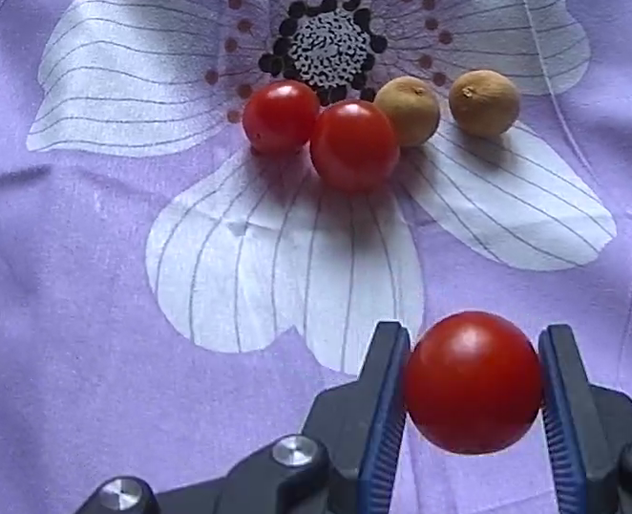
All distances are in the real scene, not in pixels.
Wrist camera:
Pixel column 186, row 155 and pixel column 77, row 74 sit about 2 inches from each other.
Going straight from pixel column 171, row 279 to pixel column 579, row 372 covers 5 inches.
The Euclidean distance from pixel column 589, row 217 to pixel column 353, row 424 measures 6 inches.
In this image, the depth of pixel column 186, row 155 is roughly 8 inches.
